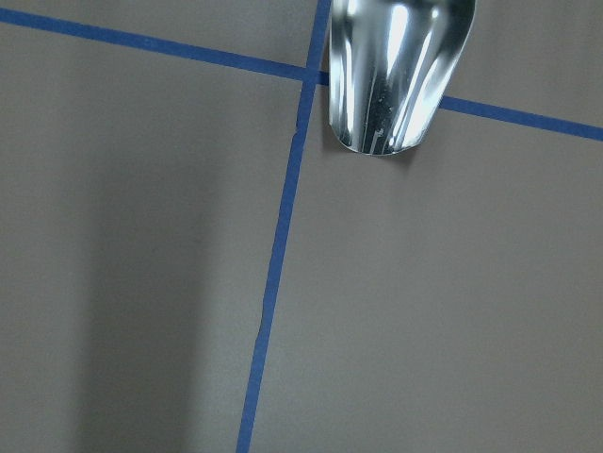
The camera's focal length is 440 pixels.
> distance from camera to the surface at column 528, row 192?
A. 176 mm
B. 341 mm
B. 341 mm
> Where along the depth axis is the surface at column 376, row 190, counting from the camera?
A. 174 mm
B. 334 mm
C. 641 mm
B. 334 mm
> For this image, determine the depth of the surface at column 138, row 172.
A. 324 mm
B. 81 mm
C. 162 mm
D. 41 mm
A. 324 mm
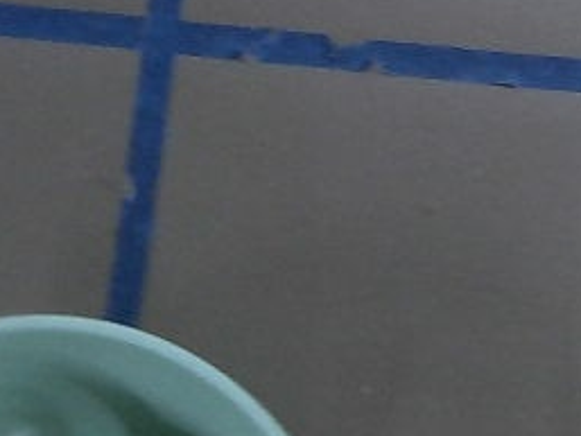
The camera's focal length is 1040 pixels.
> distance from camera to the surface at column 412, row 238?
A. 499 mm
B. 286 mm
B. 286 mm
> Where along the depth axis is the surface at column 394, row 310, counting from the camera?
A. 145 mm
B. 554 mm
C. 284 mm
C. 284 mm
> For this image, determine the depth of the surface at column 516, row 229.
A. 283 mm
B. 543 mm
A. 283 mm
